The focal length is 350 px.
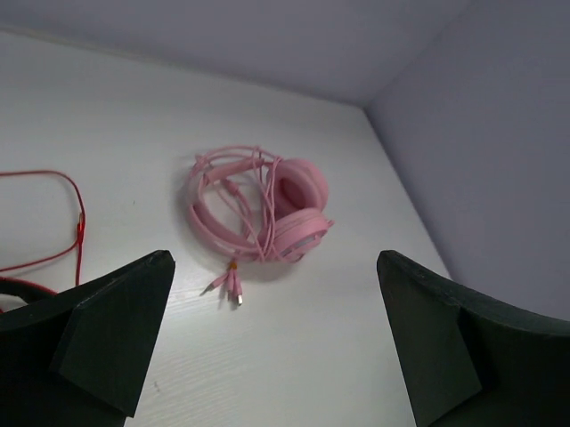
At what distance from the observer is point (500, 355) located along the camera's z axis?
0.066 m

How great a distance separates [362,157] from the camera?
838 mm

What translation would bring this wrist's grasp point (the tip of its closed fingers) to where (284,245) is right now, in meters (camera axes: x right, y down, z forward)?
(0.002, 0.019, 0.318)

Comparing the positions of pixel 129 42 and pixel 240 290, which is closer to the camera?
pixel 240 290

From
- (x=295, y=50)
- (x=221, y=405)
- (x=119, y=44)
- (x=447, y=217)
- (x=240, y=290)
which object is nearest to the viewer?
(x=221, y=405)

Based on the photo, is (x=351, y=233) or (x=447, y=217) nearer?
(x=351, y=233)

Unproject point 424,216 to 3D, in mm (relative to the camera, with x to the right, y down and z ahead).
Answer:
(341, -5, 865)

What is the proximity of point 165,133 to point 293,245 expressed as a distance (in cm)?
27.2

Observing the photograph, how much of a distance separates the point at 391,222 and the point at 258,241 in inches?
15.37

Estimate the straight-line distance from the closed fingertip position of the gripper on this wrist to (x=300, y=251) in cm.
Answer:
33.4

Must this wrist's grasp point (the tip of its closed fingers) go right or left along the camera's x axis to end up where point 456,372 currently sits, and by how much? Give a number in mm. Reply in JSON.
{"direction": "right", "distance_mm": 46}

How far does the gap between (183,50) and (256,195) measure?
0.990ft

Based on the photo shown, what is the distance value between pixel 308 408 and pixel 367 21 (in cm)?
71.5

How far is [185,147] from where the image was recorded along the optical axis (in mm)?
552

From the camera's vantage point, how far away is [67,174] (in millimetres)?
428

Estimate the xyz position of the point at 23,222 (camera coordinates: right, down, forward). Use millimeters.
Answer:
(-288, 5, 376)

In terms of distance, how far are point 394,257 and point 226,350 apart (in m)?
0.354

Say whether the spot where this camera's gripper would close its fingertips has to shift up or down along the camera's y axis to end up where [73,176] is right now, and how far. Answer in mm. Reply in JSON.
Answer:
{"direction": "up", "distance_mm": 69}

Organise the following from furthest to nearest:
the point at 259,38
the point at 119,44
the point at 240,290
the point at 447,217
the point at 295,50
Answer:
1. the point at 447,217
2. the point at 295,50
3. the point at 259,38
4. the point at 119,44
5. the point at 240,290

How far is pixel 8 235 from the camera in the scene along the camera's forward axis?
1.191ft

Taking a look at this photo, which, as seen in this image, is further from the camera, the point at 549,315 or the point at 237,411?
the point at 549,315

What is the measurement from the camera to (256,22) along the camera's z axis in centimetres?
62.6

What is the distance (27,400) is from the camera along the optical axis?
0.070 metres

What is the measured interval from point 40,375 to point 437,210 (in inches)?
34.41

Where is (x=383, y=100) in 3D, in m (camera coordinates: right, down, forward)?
(0.261, -0.323, 0.945)

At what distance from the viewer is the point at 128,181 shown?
1.541 ft

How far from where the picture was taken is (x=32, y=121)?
436mm
